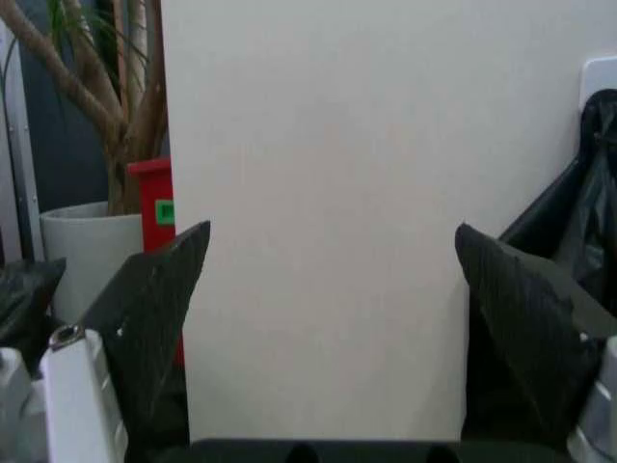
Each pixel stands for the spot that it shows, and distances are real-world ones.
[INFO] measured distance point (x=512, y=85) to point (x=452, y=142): 91 millimetres
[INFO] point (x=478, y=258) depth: 109 millimetres
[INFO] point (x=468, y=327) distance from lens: 456 millimetres
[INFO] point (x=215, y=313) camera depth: 521 millimetres
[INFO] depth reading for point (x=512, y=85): 413 millimetres
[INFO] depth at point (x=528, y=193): 423 millimetres
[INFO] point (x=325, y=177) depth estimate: 468 millimetres
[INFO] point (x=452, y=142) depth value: 433 millimetres
